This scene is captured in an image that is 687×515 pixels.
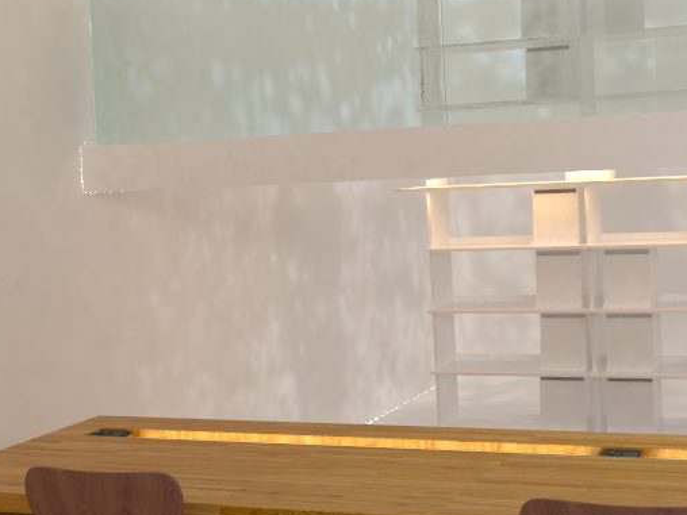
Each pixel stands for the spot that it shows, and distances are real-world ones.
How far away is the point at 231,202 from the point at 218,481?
4.46m

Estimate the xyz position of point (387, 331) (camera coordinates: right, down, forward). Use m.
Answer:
(0.34, 0.57, 9.25)

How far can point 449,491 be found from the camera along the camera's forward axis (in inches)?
101

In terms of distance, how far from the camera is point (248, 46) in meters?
5.56

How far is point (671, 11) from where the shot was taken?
4733mm

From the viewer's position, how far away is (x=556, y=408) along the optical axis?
6.30m

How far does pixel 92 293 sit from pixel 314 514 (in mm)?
3644

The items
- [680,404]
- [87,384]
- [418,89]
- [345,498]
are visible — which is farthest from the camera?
[680,404]

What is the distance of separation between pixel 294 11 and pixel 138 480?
3309 mm

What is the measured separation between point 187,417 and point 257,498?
4.15 meters

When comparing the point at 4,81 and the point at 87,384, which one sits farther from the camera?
the point at 87,384

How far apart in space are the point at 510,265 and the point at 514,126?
5720 millimetres

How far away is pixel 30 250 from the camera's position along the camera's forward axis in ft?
18.2

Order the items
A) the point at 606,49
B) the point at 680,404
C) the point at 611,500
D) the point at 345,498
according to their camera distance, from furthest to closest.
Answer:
the point at 680,404 → the point at 606,49 → the point at 345,498 → the point at 611,500

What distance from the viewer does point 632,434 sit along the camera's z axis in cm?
296

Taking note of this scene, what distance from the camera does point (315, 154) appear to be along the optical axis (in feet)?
17.5

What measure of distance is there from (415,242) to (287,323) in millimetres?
2321

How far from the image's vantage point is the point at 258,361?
743 centimetres

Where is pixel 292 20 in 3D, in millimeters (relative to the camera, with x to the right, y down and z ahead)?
(-232, -1080, 5451)

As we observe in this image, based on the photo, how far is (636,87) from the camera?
4.82 metres

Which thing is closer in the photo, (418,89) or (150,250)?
(418,89)

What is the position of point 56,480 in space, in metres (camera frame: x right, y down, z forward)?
(-0.60, 0.47, 2.63)

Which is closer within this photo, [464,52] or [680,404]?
[464,52]
